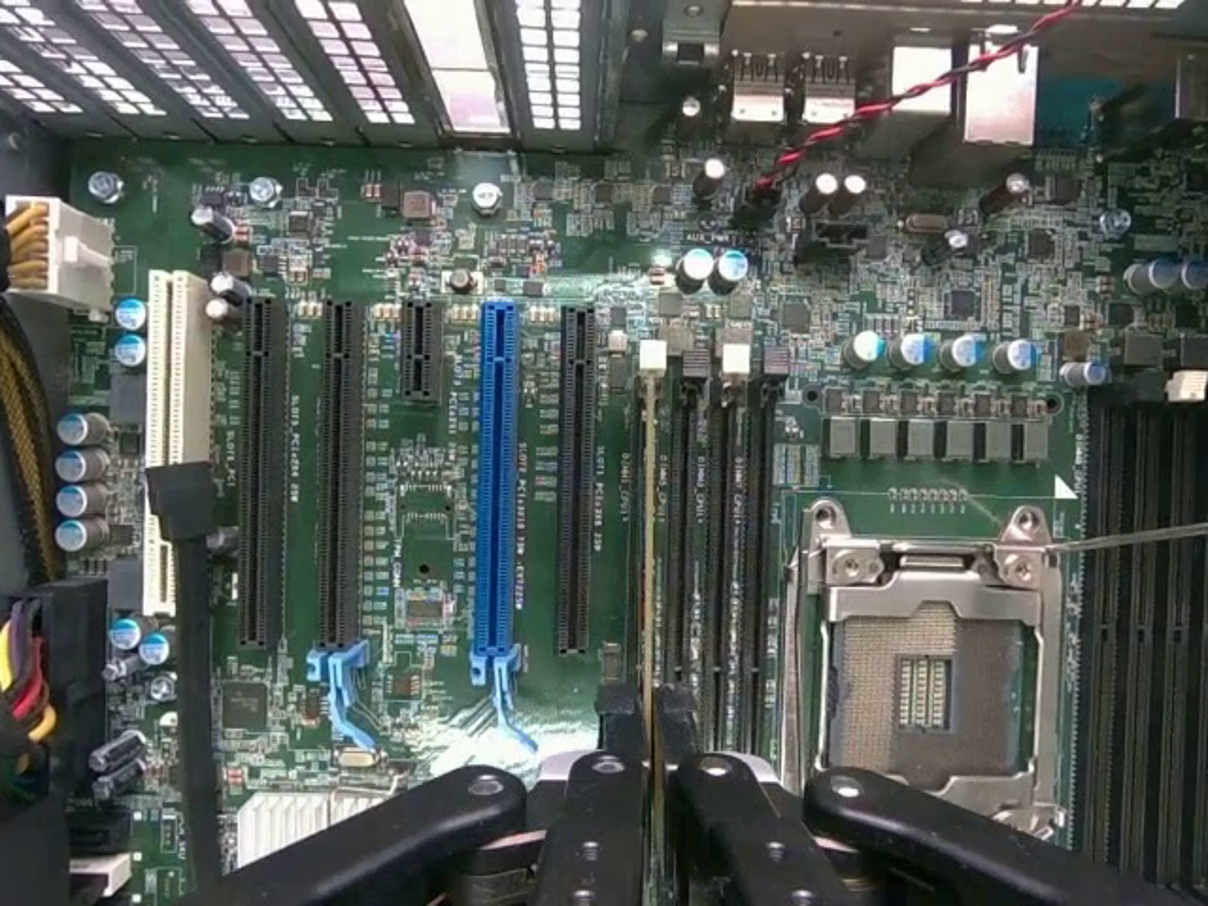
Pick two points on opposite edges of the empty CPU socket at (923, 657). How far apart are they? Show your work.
Physical span: about 6.5 cm
Edges: (823, 654), (1057, 663)
Span in the image = sqrt((1057 - 823)^2 + (663 - 654)^2) = 234 px
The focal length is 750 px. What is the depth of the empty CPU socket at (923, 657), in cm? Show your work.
Depth = focal length * physical span / span in the image = 750 * 6.5 / 234 = 20.8 cm
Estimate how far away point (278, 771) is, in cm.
19.8
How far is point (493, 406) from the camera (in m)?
0.189
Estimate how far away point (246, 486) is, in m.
0.190
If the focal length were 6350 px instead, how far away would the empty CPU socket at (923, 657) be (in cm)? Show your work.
Depth = focal length * physical span / span in the image = 6350 * 6.5 / 234 = 176.4 cm
